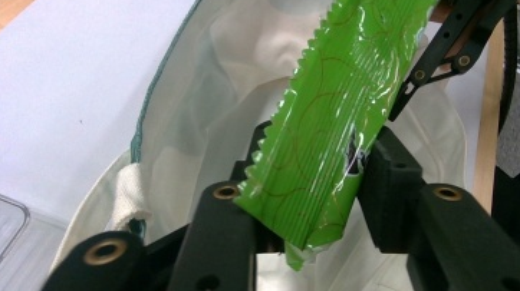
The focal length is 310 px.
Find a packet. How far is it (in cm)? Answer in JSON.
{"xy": [332, 116], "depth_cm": 8.3}
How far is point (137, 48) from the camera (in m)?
0.328
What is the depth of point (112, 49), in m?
0.324
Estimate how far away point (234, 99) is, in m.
0.285
